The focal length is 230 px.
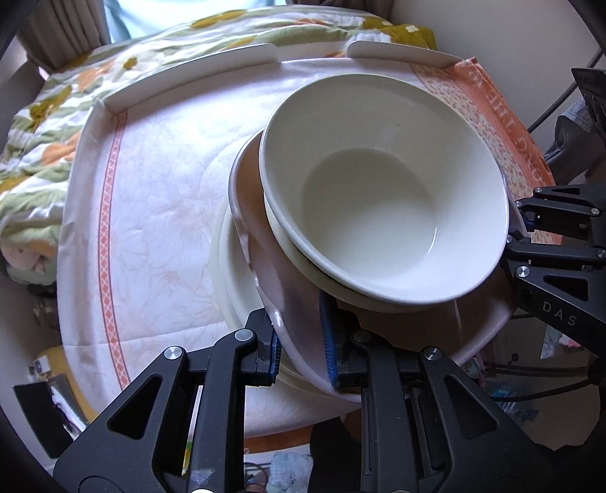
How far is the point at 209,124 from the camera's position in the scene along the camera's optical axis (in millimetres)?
219

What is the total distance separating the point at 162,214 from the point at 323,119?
0.522 ft

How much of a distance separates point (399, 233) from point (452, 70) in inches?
17.06

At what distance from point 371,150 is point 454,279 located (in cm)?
8.7

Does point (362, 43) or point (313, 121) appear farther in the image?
point (362, 43)

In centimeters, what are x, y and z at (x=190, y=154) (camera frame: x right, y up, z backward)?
(-11.2, 7.6, -20.4)

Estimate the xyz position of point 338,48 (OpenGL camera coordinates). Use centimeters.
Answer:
(11.0, 56.7, -55.6)

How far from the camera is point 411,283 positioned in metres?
0.107

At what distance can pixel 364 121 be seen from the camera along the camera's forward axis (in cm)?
11.9

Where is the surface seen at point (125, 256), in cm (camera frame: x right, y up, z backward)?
(-15.8, -2.2, -16.4)

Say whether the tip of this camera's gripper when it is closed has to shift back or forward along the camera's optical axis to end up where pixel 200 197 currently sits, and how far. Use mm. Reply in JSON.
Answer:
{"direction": "forward", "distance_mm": 58}

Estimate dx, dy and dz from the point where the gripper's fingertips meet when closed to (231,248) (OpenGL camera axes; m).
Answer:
(-0.041, 0.025, -0.001)

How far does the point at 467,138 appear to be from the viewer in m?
0.098

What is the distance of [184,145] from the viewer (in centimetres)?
20.8

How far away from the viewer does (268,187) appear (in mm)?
73

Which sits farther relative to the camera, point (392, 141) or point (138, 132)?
point (138, 132)

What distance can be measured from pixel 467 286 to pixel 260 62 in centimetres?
33.1

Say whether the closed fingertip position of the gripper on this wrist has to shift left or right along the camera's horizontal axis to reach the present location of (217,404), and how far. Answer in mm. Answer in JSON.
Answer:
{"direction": "left", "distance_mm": 22}

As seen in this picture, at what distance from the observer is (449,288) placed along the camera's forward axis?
0.252 feet

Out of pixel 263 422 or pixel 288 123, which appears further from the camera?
pixel 263 422

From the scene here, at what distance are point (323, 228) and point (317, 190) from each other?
0.067 feet

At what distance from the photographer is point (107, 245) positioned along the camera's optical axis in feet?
0.544

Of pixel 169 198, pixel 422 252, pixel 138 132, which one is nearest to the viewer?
pixel 422 252

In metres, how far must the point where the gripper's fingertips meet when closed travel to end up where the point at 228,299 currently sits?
0.043

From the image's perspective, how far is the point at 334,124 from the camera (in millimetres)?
115

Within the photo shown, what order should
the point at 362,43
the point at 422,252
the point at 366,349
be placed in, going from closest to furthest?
1. the point at 366,349
2. the point at 422,252
3. the point at 362,43

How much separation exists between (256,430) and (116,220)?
224 mm
